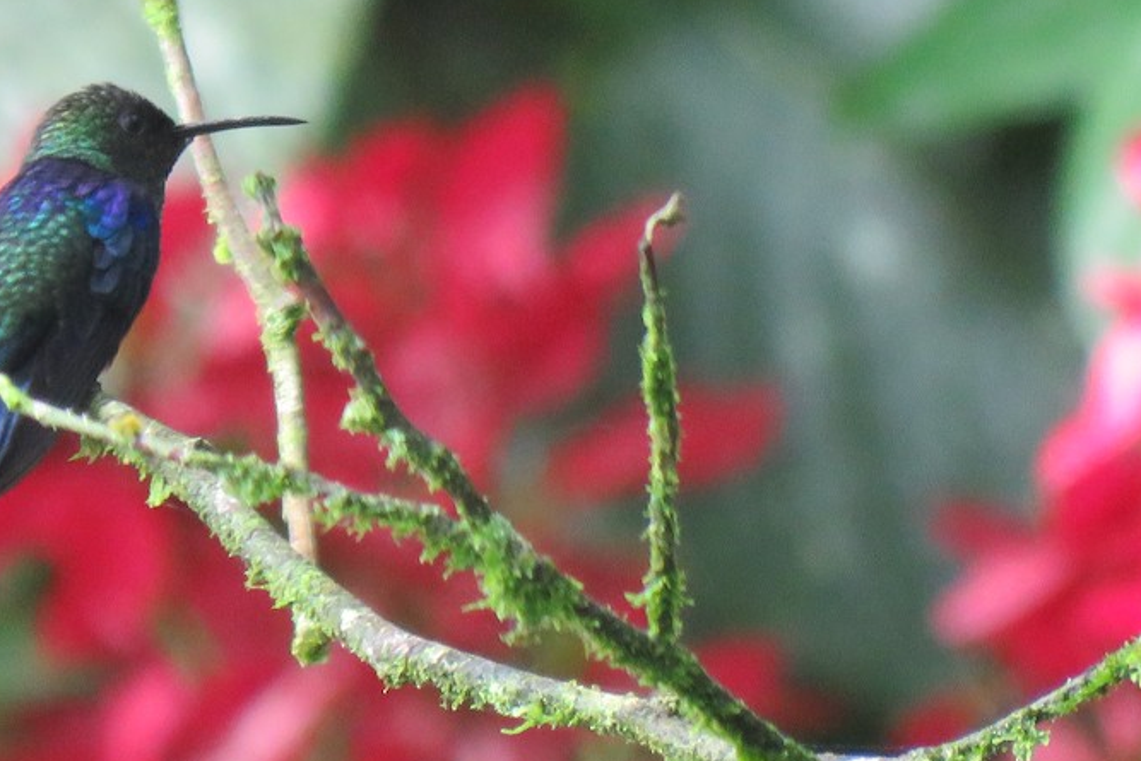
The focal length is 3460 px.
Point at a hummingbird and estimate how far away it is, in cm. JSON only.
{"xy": [50, 293], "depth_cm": 53.4}
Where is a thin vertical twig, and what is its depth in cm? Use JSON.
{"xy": [661, 440], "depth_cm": 47.4}
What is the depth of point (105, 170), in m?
0.545
